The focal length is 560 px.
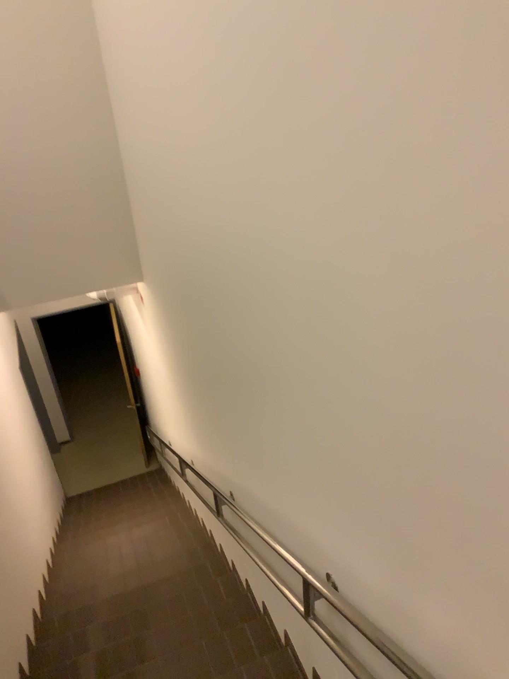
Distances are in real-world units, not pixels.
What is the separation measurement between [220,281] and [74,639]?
2.27 m

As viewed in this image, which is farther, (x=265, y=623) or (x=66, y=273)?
(x=66, y=273)

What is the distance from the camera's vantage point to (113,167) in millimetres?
3555

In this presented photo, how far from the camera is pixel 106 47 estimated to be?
9.48 ft

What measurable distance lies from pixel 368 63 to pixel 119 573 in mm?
3752

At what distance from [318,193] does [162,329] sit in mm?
3010

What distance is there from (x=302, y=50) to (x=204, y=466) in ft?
9.09

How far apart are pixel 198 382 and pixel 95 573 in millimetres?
1926

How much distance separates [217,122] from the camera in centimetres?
157

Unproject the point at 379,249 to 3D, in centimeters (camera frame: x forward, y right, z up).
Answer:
(94, 21, 14)

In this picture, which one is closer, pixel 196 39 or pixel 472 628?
pixel 472 628

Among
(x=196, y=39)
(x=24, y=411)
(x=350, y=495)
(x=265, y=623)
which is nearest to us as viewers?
(x=350, y=495)

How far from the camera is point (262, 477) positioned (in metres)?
2.10

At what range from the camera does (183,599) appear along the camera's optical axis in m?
3.18

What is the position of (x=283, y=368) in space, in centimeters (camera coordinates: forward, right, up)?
(156, 8, -10)

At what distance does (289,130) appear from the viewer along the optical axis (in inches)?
44.9

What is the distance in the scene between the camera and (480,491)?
829 millimetres

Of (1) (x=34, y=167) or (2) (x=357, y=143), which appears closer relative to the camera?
(2) (x=357, y=143)

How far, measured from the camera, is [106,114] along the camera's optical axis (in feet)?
11.1

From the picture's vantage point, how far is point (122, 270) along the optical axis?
12.8 feet

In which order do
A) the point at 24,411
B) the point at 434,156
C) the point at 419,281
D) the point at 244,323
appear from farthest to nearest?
the point at 24,411 → the point at 244,323 → the point at 419,281 → the point at 434,156

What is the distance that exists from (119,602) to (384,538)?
2657mm

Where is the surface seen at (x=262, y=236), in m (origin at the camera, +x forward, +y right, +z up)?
(1.46, 0.02, 0.25)
